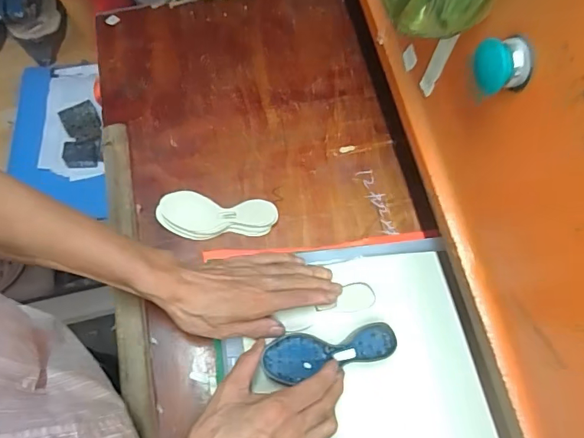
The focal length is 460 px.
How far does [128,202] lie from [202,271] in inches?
6.47

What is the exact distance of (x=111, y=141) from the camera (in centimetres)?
58.9

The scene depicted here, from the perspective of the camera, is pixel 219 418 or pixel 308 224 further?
pixel 308 224

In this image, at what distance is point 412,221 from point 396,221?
0.067ft

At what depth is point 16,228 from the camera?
404mm

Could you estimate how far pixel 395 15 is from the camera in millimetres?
351

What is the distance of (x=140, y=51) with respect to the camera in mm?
660

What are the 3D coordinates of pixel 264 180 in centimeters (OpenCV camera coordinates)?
(-3.6, -5.0, 60.4)

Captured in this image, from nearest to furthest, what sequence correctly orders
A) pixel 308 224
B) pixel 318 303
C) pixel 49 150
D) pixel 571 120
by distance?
1. pixel 571 120
2. pixel 318 303
3. pixel 308 224
4. pixel 49 150

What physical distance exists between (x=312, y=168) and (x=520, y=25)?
324mm

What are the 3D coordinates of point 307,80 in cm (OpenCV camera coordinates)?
(2.3, -19.9, 66.2)

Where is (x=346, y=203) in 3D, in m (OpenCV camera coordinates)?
(0.071, -0.020, 0.602)

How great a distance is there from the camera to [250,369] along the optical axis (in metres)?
0.429

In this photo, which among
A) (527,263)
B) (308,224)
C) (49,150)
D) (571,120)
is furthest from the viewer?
(49,150)

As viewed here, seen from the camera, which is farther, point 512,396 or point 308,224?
point 308,224

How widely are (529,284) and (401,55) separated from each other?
11.04 inches

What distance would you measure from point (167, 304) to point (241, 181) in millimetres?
210

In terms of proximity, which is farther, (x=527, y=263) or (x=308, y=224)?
(x=308, y=224)

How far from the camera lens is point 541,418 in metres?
0.379

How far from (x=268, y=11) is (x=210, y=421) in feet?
1.915

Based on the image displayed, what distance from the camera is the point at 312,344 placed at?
18.38 inches

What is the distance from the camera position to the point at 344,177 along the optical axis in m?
0.614

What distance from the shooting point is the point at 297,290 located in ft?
1.560
